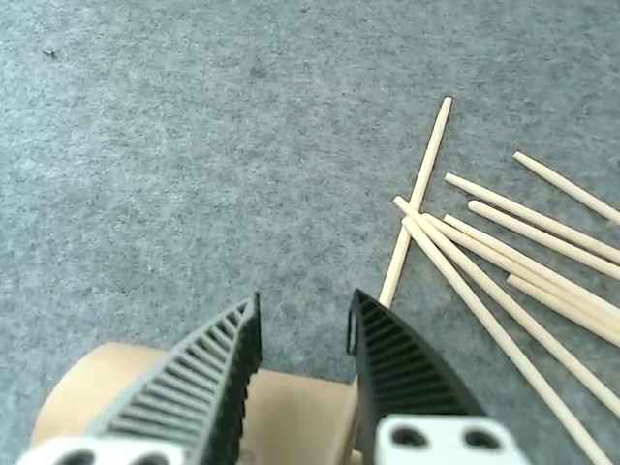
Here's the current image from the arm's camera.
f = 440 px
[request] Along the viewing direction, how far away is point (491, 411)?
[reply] ~17.9 centimetres
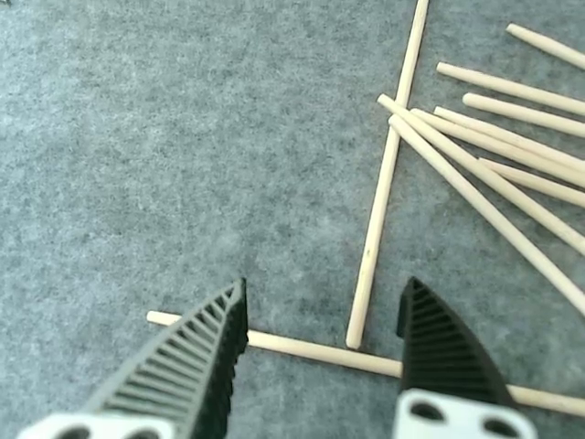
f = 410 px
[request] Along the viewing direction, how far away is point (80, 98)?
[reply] ~21.6 centimetres
